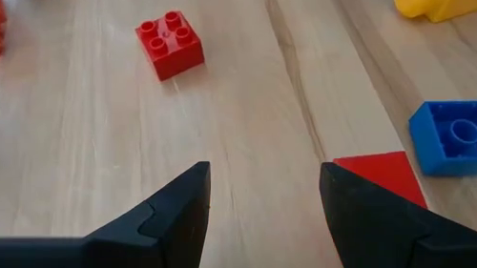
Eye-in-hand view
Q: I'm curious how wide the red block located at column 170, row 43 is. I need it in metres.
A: Something like 0.031 metres.
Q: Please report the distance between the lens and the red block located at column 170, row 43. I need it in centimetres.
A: The depth is 18.4 centimetres.
